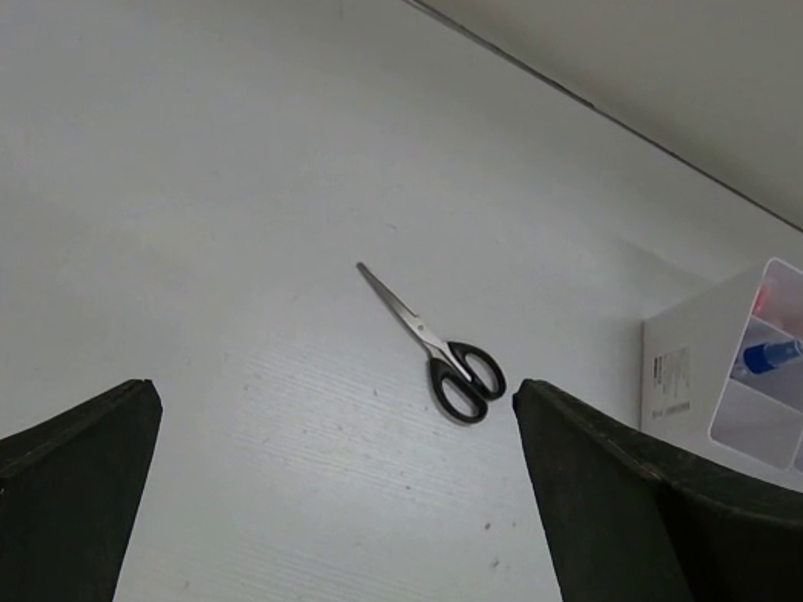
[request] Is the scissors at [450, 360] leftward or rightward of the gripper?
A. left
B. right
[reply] B.
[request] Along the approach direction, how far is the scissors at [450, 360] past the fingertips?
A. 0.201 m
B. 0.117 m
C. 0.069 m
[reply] A.
